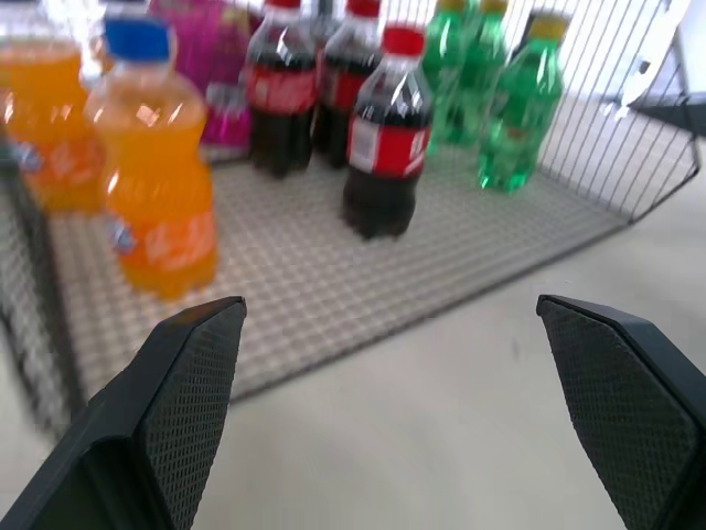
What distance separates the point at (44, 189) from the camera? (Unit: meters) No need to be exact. roughly 0.30 meters
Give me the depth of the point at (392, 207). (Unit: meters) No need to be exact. roughly 0.33 meters
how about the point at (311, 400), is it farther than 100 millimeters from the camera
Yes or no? yes
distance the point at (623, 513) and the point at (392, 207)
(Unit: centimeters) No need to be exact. roughly 27 centimeters
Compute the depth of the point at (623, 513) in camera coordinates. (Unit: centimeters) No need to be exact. roughly 7 centimeters
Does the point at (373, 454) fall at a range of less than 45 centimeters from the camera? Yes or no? yes
